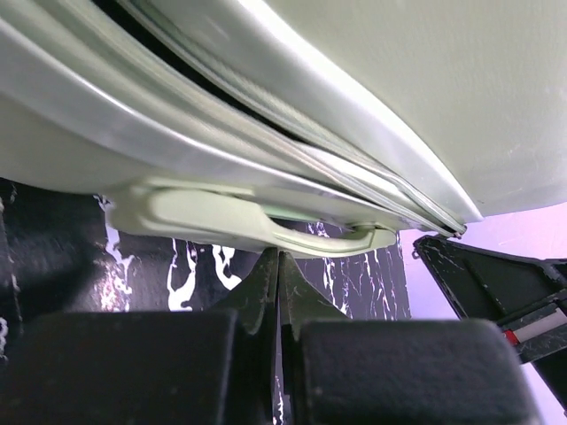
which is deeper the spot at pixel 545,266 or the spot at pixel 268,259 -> The spot at pixel 545,266
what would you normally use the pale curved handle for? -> it's normally for gripping so you can pull or lift the thing it's attached to.
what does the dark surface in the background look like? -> black with white drips and speckles
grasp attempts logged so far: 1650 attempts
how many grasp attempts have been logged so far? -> 1650 attempts
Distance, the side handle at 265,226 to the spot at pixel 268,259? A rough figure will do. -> Approximately 13 mm
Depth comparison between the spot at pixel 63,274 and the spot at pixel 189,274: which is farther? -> The spot at pixel 189,274
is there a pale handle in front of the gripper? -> yes, there's a pale handle just ahead of the gripper.
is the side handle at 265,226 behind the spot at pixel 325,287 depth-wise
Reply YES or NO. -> YES
